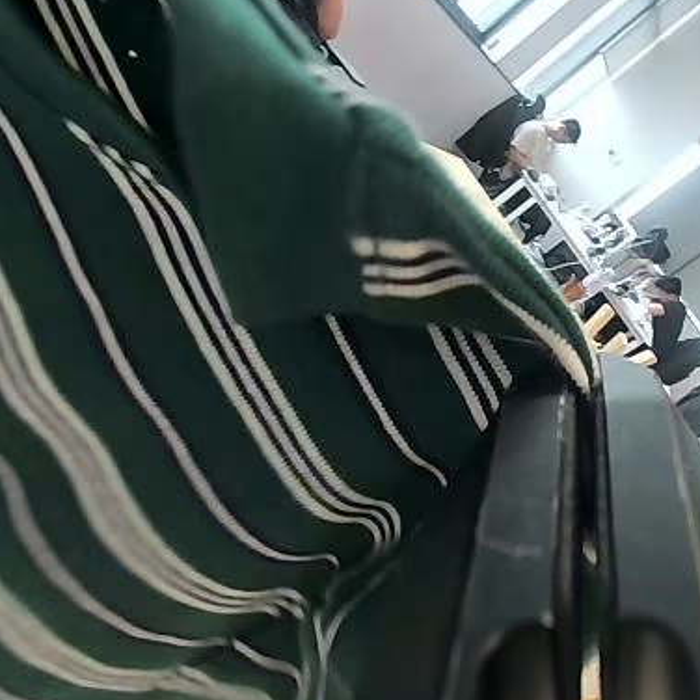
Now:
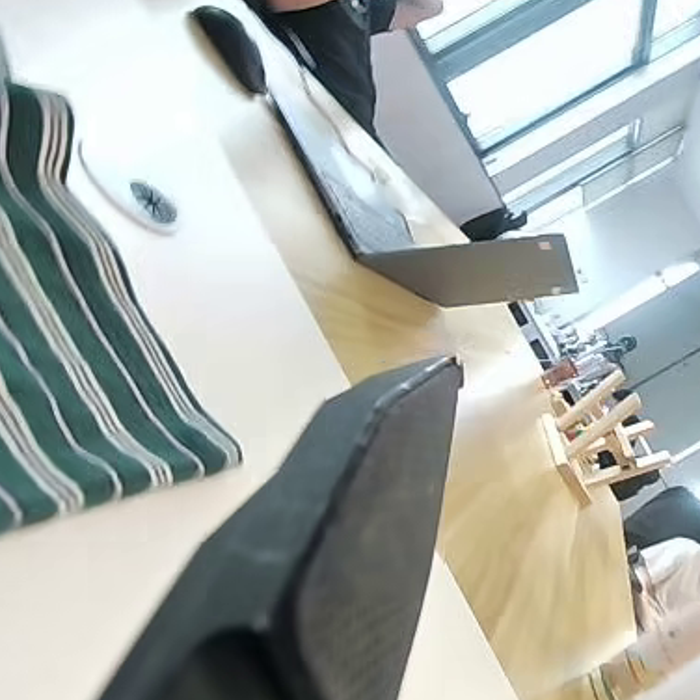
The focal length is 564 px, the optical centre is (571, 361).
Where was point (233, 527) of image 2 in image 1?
on the gripper
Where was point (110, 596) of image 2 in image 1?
out of view
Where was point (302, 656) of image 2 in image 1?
on the gripper
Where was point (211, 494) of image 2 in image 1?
out of view
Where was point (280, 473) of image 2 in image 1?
on the gripper
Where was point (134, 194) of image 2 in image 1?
out of view
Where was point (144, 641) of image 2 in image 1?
on the gripper
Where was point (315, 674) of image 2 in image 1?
on the gripper
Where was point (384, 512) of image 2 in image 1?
on the gripper
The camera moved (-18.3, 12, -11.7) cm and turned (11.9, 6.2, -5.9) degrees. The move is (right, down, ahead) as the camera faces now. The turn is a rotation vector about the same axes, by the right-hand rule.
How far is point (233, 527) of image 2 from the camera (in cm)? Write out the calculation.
Same point in image 1: it moves with the camera, so can't triangulate
Estimated depth ≈ 5.9 cm
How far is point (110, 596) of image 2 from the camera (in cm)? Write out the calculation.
Same point in image 1: out of view, so can't triangulate
Estimated depth ≈ 17.9 cm
